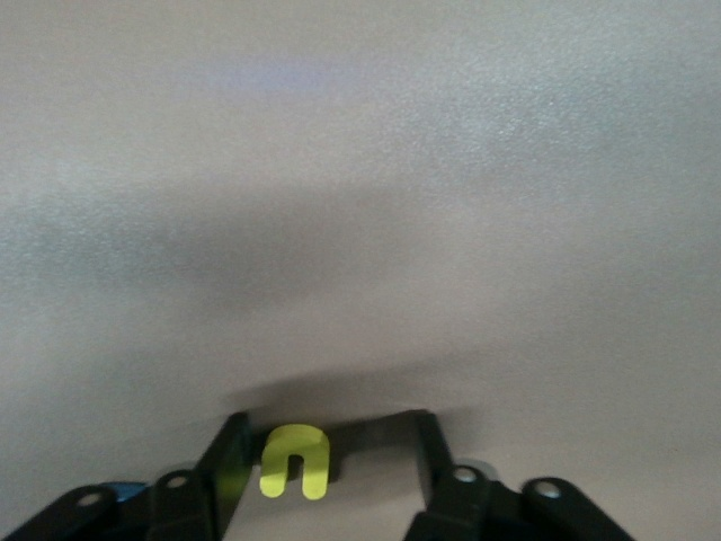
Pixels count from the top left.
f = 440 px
What is the direct line distance between pixel (382, 377) and pixel (189, 422)? Answer in centimetres.
=> 7.0cm
what depth is pixel (584, 409) at
Answer in centimetres.
=> 15.6cm
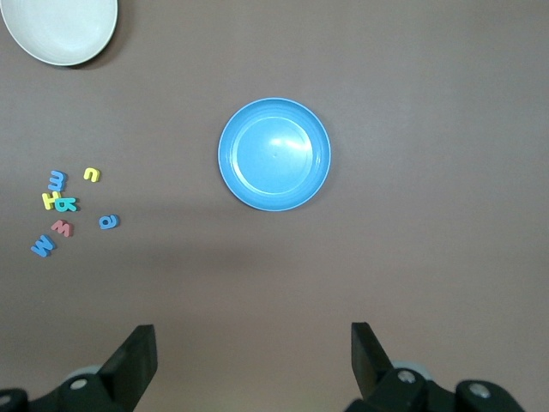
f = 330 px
What is the direct line distance between pixel (505, 74) and pixel (17, 79)? Answer in centimetres.
=> 87.3cm
what depth is pixel (505, 74) at
Answer in centimetres.
=> 57.7cm
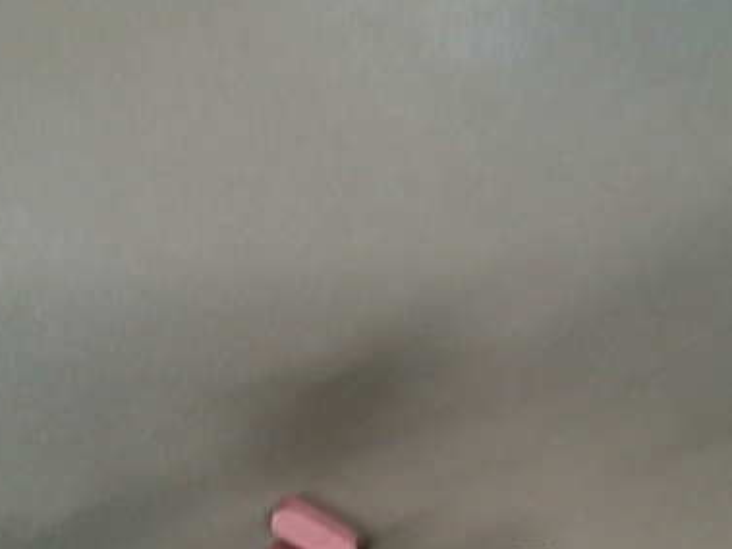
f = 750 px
What is the direct line distance between pixel (170, 331) and pixel (497, 304)? Answer in centimetres.
=> 8.5cm
what depth is pixel (246, 364) at
Answer in centimetres.
=> 19.6cm
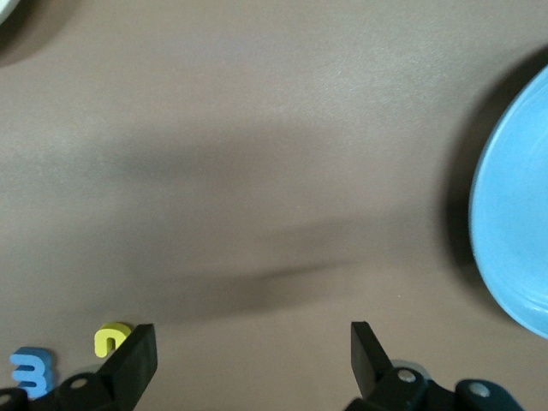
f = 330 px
What is the direct line distance between pixel (50, 282) and pixel (211, 145)? Answer in centimetres.
=> 14.9cm
what depth is pixel (116, 130) at
Answer in centimetres.
=> 20.1cm
